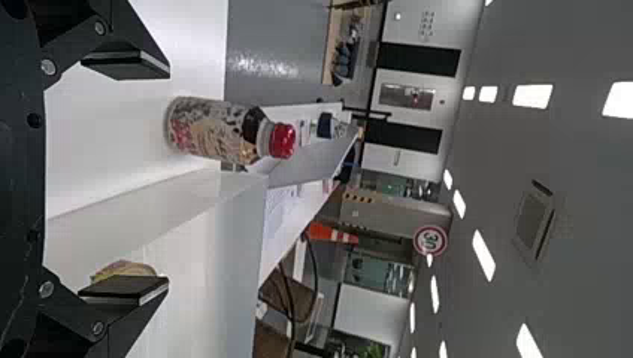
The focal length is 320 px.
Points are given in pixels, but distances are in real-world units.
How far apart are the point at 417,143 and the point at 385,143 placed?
0.96 meters

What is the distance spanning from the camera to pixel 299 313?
6.407 ft

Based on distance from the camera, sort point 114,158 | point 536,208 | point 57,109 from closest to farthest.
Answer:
point 57,109, point 114,158, point 536,208

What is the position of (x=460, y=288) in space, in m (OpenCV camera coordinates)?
(2.698, 2.086, 6.034)

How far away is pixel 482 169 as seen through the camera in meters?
6.12

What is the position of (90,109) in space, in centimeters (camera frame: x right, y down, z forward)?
(-18.2, -5.5, 25.7)

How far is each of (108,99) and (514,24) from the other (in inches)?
291.99

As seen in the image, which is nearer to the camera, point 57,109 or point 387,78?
point 57,109

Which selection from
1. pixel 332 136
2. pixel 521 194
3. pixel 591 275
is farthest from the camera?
pixel 521 194

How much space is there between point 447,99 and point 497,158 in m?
4.72

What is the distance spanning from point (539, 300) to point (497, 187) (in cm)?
226.8

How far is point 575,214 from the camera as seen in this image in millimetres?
2934

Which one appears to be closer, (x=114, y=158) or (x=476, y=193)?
(x=114, y=158)

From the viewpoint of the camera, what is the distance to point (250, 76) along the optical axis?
2537 mm

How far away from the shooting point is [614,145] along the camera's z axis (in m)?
2.62

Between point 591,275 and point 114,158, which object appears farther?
point 591,275

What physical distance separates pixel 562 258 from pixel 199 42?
3705 mm

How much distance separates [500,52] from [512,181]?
3.31 m

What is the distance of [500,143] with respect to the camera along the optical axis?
540.4cm

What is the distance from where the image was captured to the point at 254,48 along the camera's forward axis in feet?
8.28

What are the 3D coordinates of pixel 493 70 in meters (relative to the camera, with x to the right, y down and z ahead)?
(3.715, -2.260, 6.751)

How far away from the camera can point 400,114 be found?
32.836 ft

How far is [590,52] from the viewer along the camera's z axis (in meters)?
3.26
